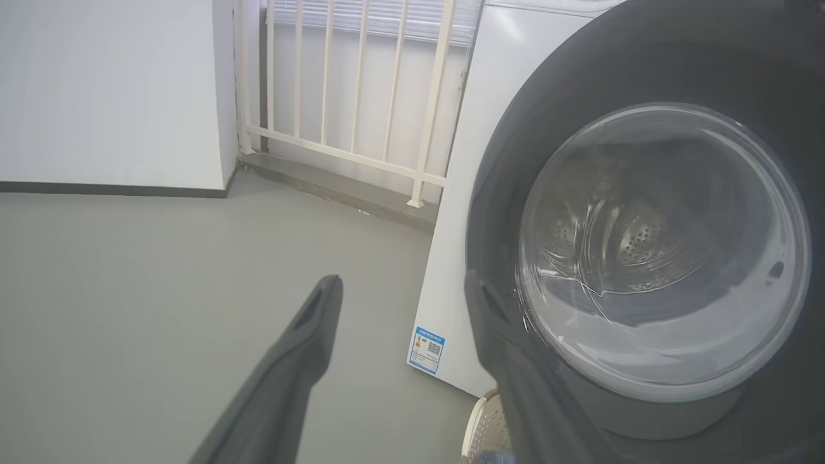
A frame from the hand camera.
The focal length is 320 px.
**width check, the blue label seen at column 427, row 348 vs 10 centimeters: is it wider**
No

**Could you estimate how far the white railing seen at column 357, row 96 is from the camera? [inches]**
61.5

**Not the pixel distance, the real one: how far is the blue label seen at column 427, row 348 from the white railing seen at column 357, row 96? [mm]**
1340

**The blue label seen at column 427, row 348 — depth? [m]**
0.695

